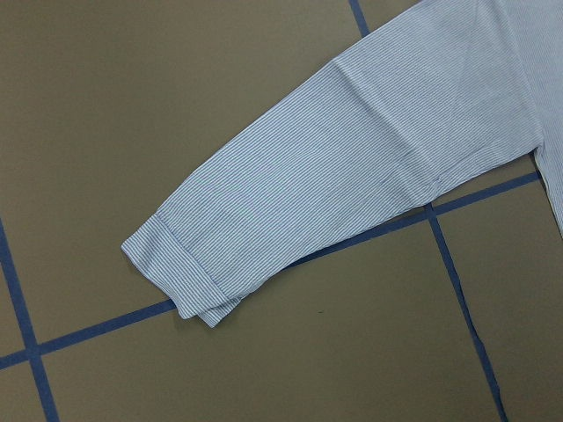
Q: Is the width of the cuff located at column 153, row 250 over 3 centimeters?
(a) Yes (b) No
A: (a)
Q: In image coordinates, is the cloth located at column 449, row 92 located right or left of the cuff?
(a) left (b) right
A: (b)
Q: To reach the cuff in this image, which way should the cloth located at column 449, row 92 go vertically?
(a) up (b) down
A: (b)
